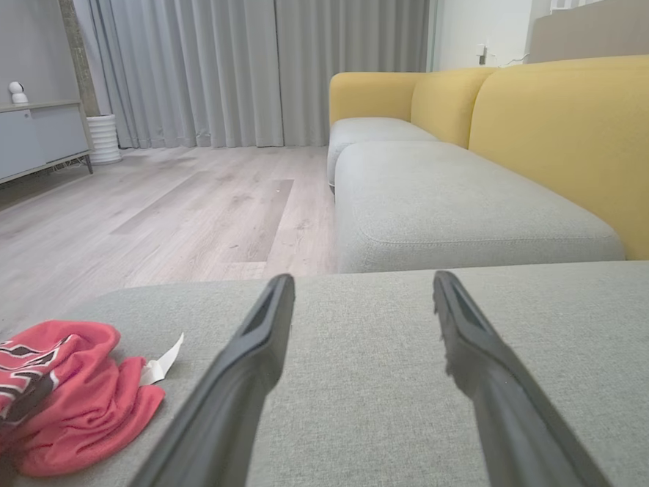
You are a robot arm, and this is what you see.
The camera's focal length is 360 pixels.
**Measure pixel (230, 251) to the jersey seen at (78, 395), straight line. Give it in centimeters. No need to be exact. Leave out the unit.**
121

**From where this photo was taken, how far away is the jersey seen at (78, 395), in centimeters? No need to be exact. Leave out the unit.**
24

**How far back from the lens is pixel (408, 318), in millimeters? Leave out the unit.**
355

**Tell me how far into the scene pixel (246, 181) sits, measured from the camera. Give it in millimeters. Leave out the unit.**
2445

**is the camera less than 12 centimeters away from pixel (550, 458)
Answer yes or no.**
yes

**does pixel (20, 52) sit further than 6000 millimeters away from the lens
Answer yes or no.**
no

